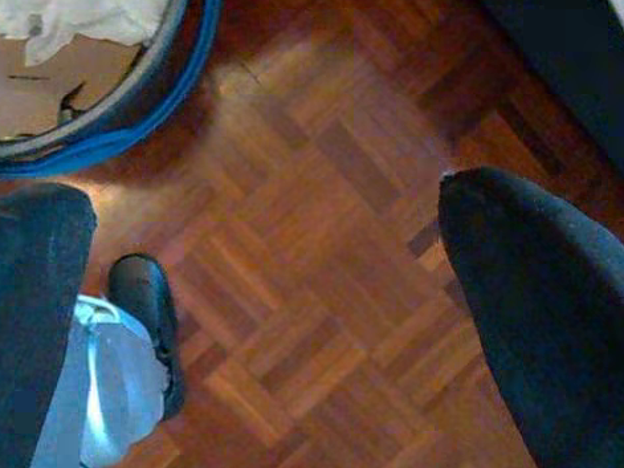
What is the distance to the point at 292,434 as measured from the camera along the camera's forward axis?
2.195 feet

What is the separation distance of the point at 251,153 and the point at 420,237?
232 millimetres

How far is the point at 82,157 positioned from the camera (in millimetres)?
444

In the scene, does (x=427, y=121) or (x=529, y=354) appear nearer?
(x=529, y=354)

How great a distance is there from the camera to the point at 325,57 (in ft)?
2.062

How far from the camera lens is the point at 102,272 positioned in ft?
1.994

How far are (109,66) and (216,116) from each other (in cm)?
19.3

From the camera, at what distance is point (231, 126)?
61.6 cm

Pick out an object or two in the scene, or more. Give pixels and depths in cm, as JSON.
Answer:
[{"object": "parquet floor", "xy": [309, 324], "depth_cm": 65.8}]

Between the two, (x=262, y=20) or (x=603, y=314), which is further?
(x=262, y=20)

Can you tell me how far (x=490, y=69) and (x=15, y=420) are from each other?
2.247 ft

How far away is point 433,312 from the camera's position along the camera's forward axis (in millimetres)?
683

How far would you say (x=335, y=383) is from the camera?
0.671 meters

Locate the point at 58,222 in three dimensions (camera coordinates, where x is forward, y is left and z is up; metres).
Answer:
(0.080, 0.039, 0.002)

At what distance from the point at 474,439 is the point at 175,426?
38.6 cm

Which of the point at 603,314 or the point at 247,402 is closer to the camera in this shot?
the point at 603,314

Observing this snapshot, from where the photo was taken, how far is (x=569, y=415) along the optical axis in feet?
0.231

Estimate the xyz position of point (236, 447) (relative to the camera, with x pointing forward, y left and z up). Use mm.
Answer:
(659, 95, -266)
